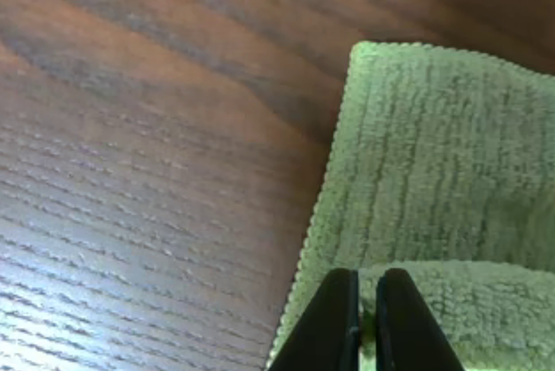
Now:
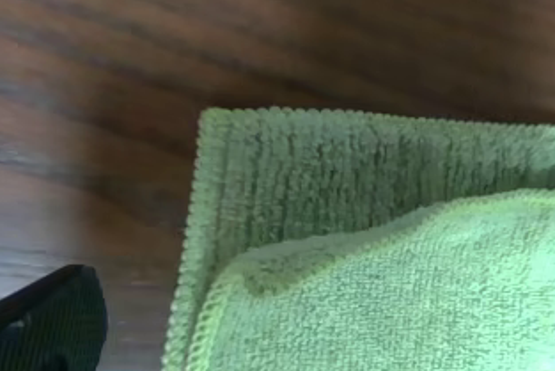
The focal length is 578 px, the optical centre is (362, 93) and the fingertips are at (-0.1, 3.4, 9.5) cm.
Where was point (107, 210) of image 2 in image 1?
[256, 105]
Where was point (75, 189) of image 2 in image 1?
[234, 83]
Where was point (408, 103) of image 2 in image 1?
[535, 56]
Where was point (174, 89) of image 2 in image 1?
[326, 12]
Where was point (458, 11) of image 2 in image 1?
out of view
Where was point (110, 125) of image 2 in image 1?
[269, 34]
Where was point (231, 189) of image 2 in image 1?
[372, 109]
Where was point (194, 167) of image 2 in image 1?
[343, 91]
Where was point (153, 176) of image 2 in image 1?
[298, 84]
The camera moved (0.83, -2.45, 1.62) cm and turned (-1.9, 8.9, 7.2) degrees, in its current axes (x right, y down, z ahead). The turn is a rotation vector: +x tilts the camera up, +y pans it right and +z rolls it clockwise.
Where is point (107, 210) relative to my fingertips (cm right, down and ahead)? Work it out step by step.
Match in image 1: (256, 105)
Lens distortion: small
Without the rotation = (256, 105) rotated by (1.9, -8.9, -7.2) degrees = (161, 105)
Disparity in y = 105 - 210 = -105 px
Pixels from centre = 105 - 93 = 12 px
Depth = (focal length * move down - pixels from centre * move ahead) / disparity = (578 * (-2.45) - 12 * 1.62) / (-105) = (-1416.1 - 19.44) / (-105) = -1435.54 / (-105) = 13.7 cm
Right of the camera = (x - centre x) * depth / focal length = (107 - 362) * 13.7 / 578 = -6.0 cm
Down from the camera = (y - centre y) * depth / focal length = (210 - 93) * 13.7 / 578 = 2.8 cm
Offset = (right, down, depth) - fingertips = (-6.0, 2.8, 13.7) - (-0.1, 3.4, 9.5) = (-5.9, -0.6, 4.2) cm
Between the fingers? no
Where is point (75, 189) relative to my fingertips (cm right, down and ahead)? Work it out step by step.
Match in image 1: (234, 83)
Lens distortion: small
Without the rotation = (234, 83) rotated by (1.9, -8.9, -7.2) degrees = (134, 86)
Disparity in y = 86 - 189 = -103 px
Pixels from centre = 86 - 93 = -7 px
Depth = (focal length * move down - pixels from centre * move ahead) / disparity = (578 * (-2.45) - (-7) * 1.62) / (-103) = (-1416.1 - (-11.34)) / (-103) = -1404.76 / (-103) = 13.6 cm
Right of the camera = (x - centre x) * depth / focal length = (75 - 362) * 13.6 / 578 = -6.8 cm
Down from the camera = (y - centre y) * depth / focal length = (189 - 93) * 13.6 / 578 = 2.3 cm
Offset = (right, down, depth) - fingertips = (-6.8, 2.3, 13.6) - (-0.1, 3.4, 9.5) = (-6.7, -1.1, 4.1) cm
Between the fingers? no
